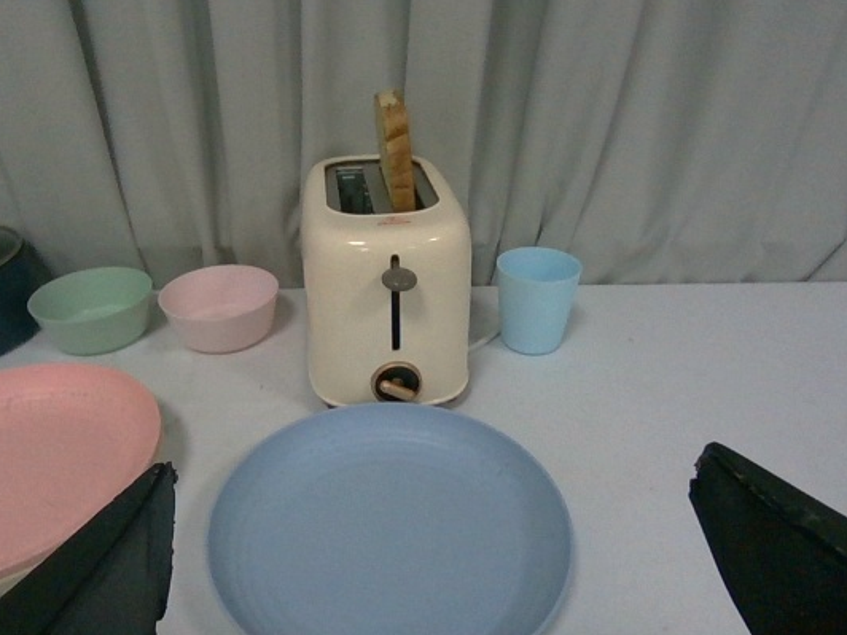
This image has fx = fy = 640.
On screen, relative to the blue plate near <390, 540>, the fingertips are higher.
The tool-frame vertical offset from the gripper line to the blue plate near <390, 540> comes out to 25.7cm down.
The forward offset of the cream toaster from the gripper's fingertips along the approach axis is 32.9cm.
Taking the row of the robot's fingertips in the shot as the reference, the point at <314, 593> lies below it.
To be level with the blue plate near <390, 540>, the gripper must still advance 20.9cm.
